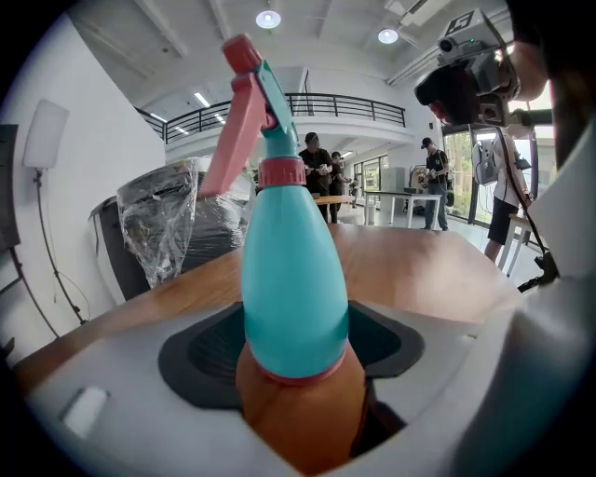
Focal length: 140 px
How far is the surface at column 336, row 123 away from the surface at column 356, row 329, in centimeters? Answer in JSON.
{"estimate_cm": 420.0}
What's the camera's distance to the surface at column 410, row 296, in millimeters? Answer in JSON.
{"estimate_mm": 143}
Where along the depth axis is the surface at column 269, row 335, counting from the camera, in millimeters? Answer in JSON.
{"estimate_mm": 63}
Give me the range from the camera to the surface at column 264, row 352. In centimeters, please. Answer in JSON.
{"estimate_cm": 6.5}
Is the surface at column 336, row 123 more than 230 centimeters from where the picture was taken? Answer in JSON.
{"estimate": true}
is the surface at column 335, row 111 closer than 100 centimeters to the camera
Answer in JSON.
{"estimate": false}
